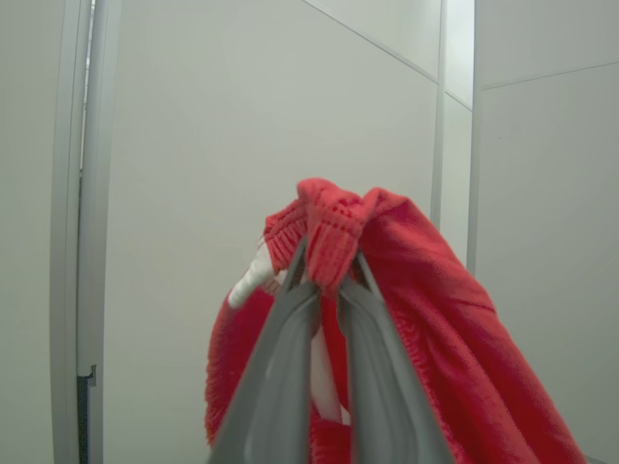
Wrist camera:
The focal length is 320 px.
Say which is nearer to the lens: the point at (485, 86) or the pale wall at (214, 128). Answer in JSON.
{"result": "pale wall at (214, 128)"}

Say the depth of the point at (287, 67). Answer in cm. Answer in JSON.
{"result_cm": 68.9}

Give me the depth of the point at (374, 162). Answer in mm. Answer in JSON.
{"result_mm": 863}

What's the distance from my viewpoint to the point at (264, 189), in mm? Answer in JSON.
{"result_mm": 678}

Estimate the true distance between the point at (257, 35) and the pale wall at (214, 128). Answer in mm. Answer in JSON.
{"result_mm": 222}

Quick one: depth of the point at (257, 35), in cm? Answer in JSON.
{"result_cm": 63.9}

